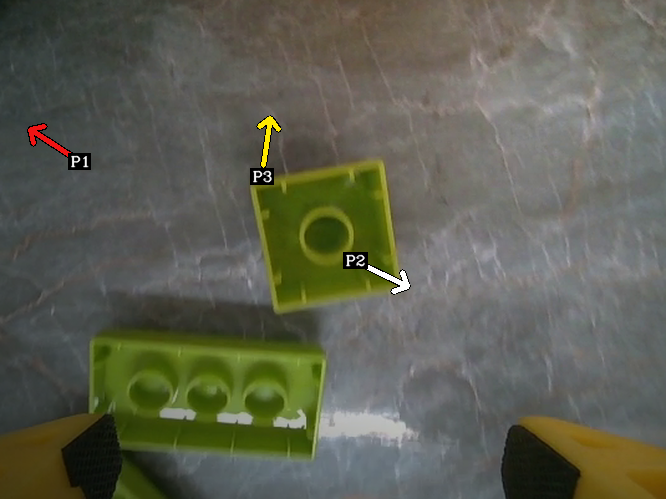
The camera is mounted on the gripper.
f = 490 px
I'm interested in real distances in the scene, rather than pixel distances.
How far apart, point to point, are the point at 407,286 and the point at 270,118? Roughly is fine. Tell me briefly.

Straight line: 0.06 m.

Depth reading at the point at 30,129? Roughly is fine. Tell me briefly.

Looks like 0.13 m.

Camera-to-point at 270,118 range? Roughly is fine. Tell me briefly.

Looks like 0.13 m.

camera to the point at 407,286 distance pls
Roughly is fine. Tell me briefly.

About 0.15 m from the camera.

